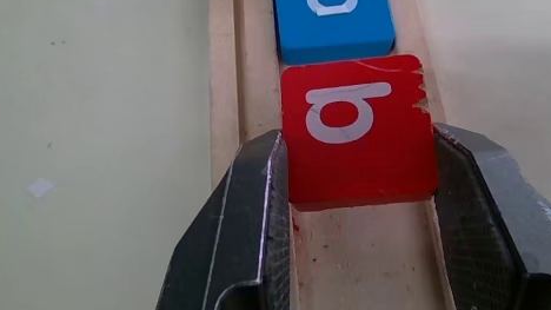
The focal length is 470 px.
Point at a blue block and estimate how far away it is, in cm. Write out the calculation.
Position in the image: (332, 0)
Opposite edges: (275, 13), (388, 2)
Span in pixels = √((388 - 275)² + (13 - 2)²) = 114 px
Physical span ≈ 3.1 cm
Depth = focal length × physical span / span in pixels = 470 × 3.1 / 114 = 12.8 cm
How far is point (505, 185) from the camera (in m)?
0.070
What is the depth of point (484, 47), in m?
0.132
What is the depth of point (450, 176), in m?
0.085
